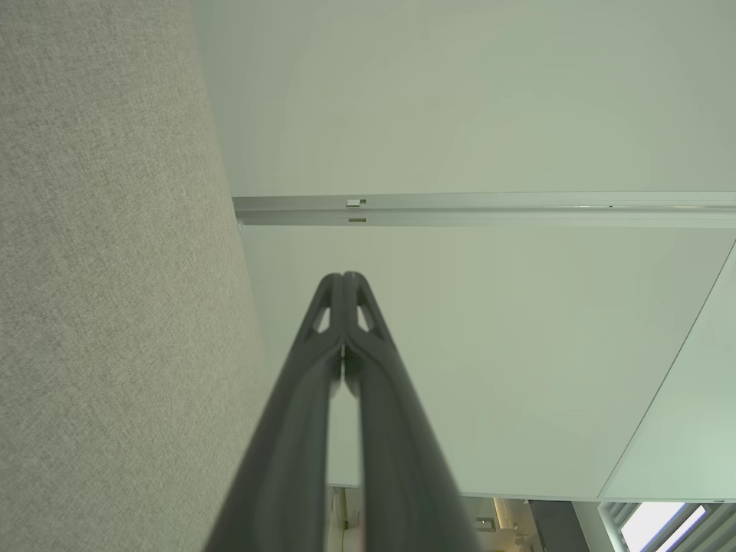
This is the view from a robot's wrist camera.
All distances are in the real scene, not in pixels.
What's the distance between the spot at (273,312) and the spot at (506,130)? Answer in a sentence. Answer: The distance of the spot at (273,312) from the spot at (506,130) is about 60.8 cm.
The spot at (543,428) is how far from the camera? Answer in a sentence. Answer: The estimated depth of the spot at (543,428) from the camera is 102.4 cm.
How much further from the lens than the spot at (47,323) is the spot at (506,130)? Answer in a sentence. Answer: From the camera, the spot at (506,130) is more distant than the spot at (47,323) by 45.0 cm.
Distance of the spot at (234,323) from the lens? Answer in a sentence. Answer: From where the picture was taken, the spot at (234,323) is about 39.1 cm away.
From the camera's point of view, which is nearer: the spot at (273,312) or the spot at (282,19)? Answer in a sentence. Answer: When the spot at (273,312) and the spot at (282,19) are compared by distance to the camera, the closer is the spot at (282,19).
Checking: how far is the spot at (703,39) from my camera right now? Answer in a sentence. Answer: The distance between the lens and the spot at (703,39) is 53.8 cm.
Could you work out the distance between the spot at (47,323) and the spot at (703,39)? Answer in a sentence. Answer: distance from the spot at (47,323) to the spot at (703,39) is roughly 81.1 cm
